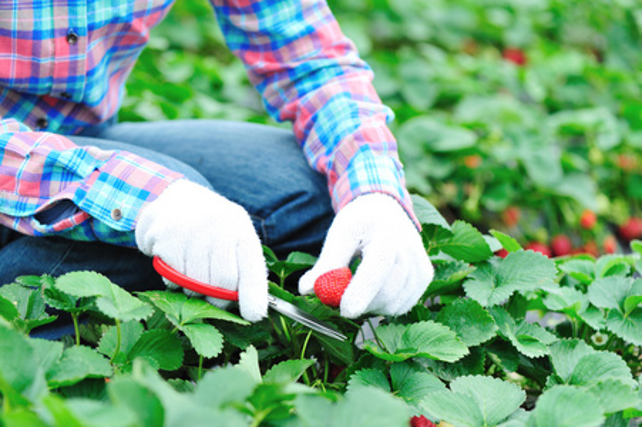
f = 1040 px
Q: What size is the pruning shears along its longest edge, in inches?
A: 7.0
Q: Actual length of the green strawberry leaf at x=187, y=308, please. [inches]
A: 3.6
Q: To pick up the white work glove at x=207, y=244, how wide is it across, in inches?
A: 3.6
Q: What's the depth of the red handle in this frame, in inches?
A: 35.1
